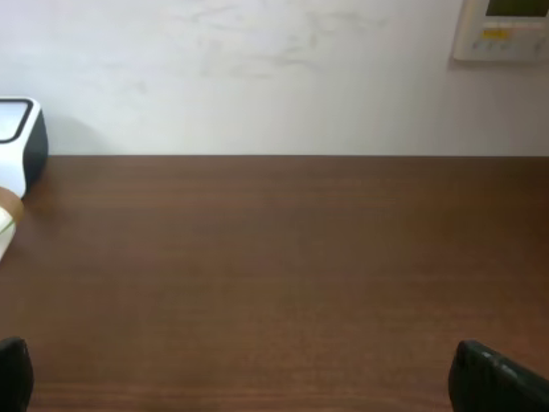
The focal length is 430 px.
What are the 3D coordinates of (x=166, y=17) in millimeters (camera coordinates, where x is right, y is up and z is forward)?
(-139, 241, 536)

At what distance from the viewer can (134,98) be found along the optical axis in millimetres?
580

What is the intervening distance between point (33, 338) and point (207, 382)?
13.6 cm

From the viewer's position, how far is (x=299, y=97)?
613 mm

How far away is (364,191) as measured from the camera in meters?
0.560

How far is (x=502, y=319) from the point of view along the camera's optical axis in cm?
36.9

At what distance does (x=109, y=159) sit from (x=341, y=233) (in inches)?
13.63

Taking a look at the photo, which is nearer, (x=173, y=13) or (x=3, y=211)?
(x=3, y=211)

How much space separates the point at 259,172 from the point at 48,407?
1.283 feet

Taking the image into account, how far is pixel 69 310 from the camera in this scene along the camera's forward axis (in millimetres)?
334

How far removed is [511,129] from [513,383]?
0.704 m

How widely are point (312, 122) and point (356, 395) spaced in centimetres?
42.4

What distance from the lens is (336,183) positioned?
0.579m

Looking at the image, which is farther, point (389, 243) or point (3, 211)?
point (389, 243)

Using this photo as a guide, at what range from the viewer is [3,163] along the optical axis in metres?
0.452

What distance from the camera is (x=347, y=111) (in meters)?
0.634

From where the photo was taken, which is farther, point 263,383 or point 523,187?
point 523,187

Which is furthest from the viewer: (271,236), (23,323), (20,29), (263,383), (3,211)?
(20,29)

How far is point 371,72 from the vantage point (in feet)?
2.002

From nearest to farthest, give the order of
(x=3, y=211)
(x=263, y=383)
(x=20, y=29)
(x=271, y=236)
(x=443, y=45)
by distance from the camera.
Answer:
(x=263, y=383) < (x=3, y=211) < (x=271, y=236) < (x=20, y=29) < (x=443, y=45)

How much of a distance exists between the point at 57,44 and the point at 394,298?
0.505 metres

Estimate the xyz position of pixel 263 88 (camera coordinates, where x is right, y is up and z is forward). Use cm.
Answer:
(-1.6, 16.4, 59.9)

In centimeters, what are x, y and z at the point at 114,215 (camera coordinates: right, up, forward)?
(-17.9, -1.0, 46.5)
